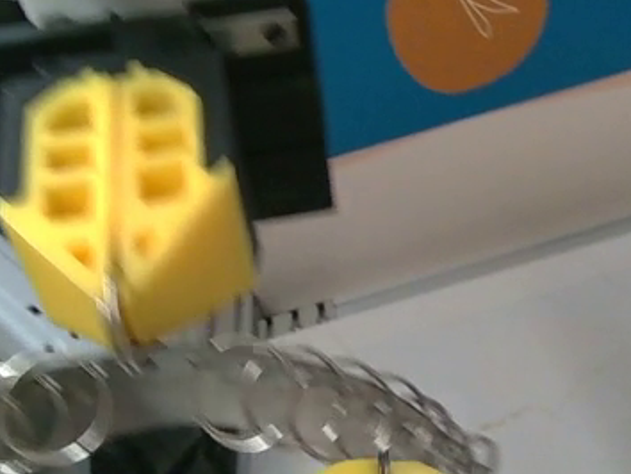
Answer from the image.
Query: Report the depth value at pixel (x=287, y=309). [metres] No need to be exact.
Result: 0.81 m
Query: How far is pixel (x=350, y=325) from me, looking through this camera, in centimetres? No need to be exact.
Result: 70 cm
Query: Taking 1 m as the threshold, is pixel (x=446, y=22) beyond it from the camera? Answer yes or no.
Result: No
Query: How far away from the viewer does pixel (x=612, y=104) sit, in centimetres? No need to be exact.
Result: 74 cm
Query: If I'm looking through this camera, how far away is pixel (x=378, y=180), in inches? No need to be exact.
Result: 30 in
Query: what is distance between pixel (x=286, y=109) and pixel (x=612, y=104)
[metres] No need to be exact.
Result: 0.64 m
